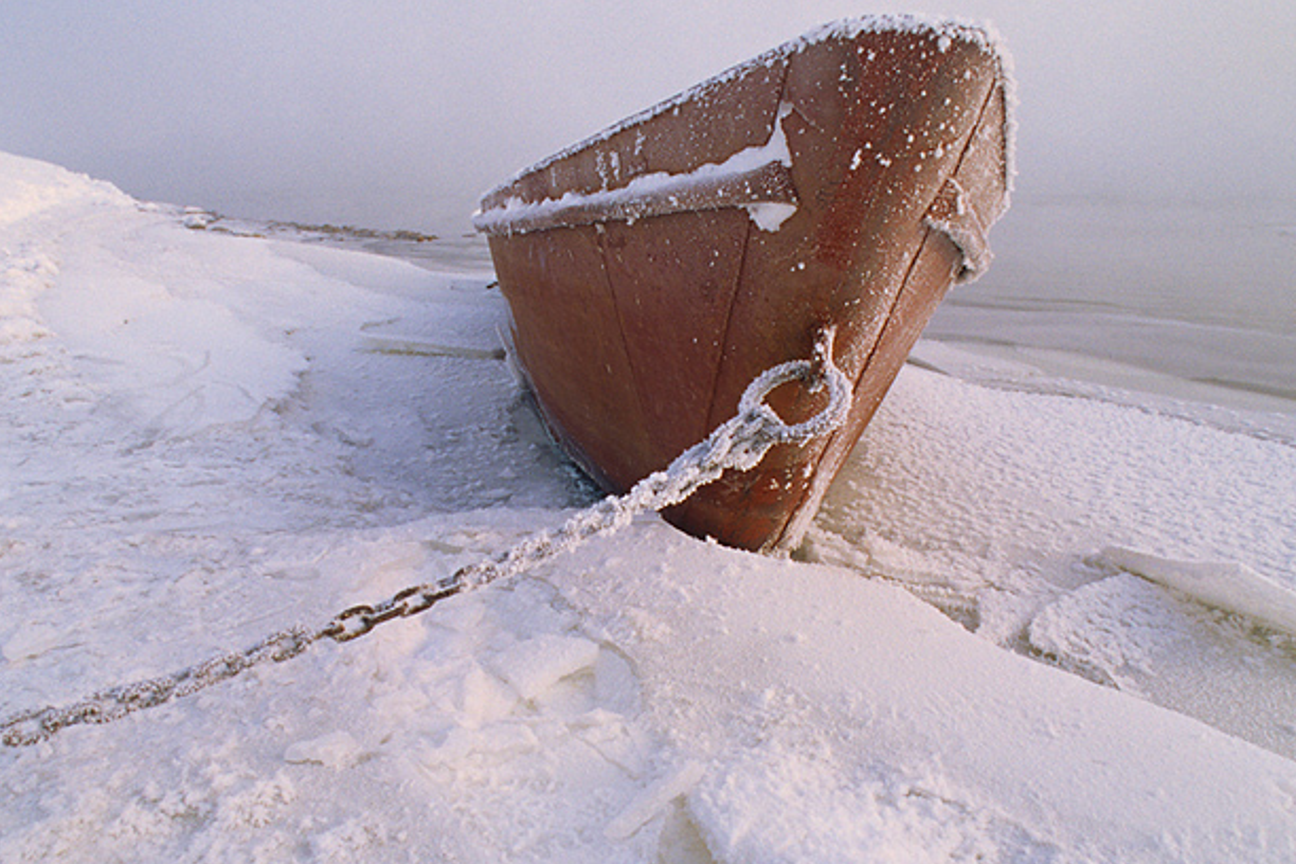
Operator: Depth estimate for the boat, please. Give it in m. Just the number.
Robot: 2.50
